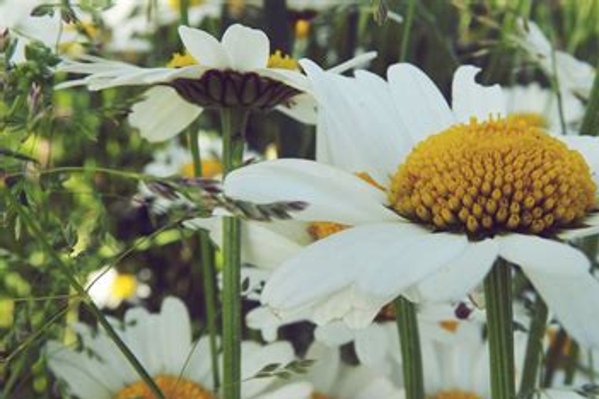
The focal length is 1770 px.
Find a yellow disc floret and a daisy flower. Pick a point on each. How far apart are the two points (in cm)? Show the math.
Yellow disc floret: pixel (494, 181), depth ~ 17.2 cm
Daisy flower: pixel (476, 195), depth ~ 17.1 cm
Offset across the image ~ 0.2 cm
Depth offset = 17.2 - 17.1 = 0.1 cm
Distance = sqrt(offset across the image**2 + depth offset**2) = sqrt(0.2**2 + 0.1**2) = 0.2 cm
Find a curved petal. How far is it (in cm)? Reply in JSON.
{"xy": [311, 191], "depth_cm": 16.4}
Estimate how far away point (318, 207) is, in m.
0.161
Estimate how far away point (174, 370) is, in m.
0.233
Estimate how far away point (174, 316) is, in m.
0.234
